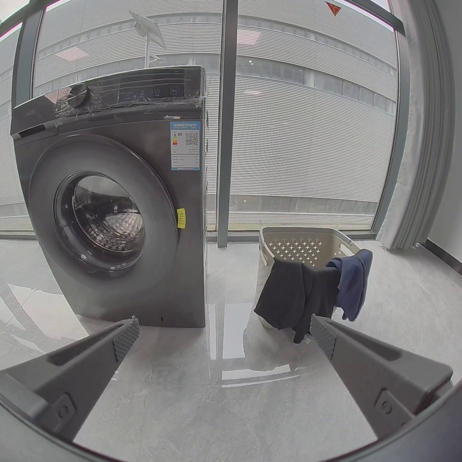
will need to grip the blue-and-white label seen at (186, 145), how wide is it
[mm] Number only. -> 66
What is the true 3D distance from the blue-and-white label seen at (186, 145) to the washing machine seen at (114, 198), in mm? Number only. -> 264
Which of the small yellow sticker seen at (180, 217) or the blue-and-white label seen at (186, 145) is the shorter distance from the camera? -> blue-and-white label
